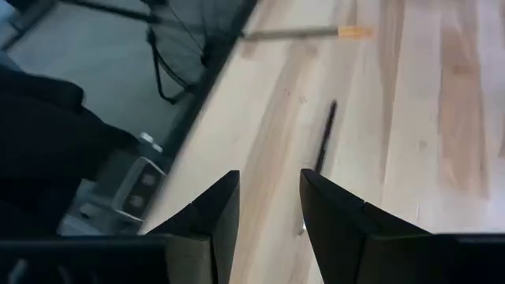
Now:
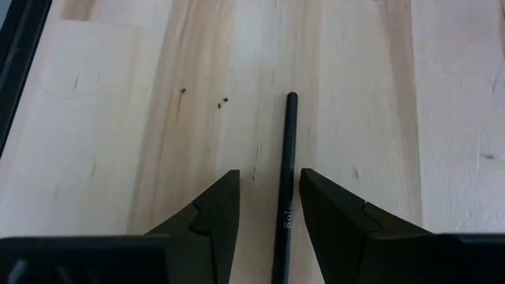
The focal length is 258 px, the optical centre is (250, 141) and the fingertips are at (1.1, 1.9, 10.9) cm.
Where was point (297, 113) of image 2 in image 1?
[336, 110]
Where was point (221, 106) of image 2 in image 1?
[302, 102]
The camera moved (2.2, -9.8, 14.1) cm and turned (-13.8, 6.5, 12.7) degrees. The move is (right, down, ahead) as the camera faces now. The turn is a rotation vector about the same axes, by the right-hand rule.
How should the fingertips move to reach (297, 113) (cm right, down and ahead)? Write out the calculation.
Same point in image 1: (336, 110)
Lens distortion: small
With the camera's turn undone = (336, 110) rotated by (13.8, -6.5, -12.7) degrees = (293, 30)
Parallax in y = 30 − 113 = -83 px
Pixels from centre = 30 − 141 = -111 px
Depth = (focal length × move down − pixels from centre × move ahead) / parallax = (258 × (-9.8) − (-111) × 14.1) / (-83) = (-2528.4 − (-1565.1)) / (-83) = -963.3 / (-83) = 11.6 cm
Right of the camera = (x − centre x) × depth / focal length = (297 − 250) × 11.6 / 258 = 2.1 cm
Down from the camera = (y − centre y) × depth / focal length = (113 − 141) × 11.6 / 258 = -1.3 cm
From the fingertips = (right, down, depth) − fingertips = (2.1, -1.3, 11.6) − (1.1, 1.9, 10.9) = (1.0, -3.2, 0.7) cm
If I closed now, would that point be between the fingertips? no
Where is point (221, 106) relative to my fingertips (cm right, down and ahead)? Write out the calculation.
Same point in image 1: (302, 102)
Lens distortion: small
With the camera's turn undone = (302, 102) rotated by (13.8, -6.5, -12.7) degrees = (257, 28)
Parallax in y = 28 − 106 = -78 px
Pixels from centre = 28 − 141 = -113 px
Depth = (focal length × move down − pixels from centre × move ahead) / parallax = (258 × (-9.8) − (-113) × 14.1) / (-78) = (-2528.4 − (-1593.3)) / (-78) = -935.1 / (-78) = 12.0 cm
Right of the camera = (x − centre x) × depth / focal length = (221 − 250) × 12.0 / 258 = -1.3 cm
Down from the camera = (y − centre y) × depth / focal length = (106 − 141) × 12.0 / 258 = -1.6 cm
From the fingertips = (right, down, depth) − fingertips = (-1.3, -1.6, 12.0) − (1.1, 1.9, 10.9) = (-2.4, -3.5, 1.1) cm
If I closed now, would that point be between the fingertips? no
